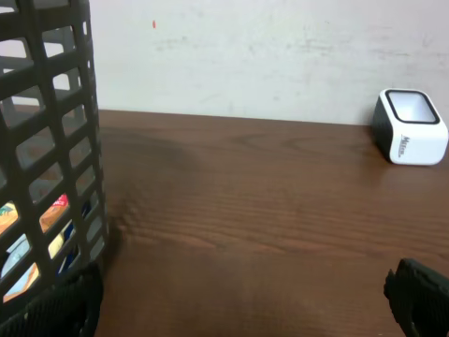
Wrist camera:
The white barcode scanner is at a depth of 453 mm.
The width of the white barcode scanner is 114 mm.
